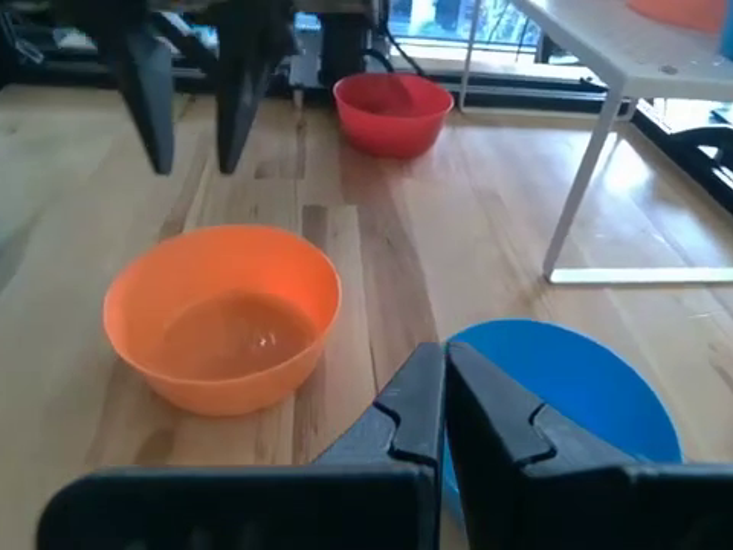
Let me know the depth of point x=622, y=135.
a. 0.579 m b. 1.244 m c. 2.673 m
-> a
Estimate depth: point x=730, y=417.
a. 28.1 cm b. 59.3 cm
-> a
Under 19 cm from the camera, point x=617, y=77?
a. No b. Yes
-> a
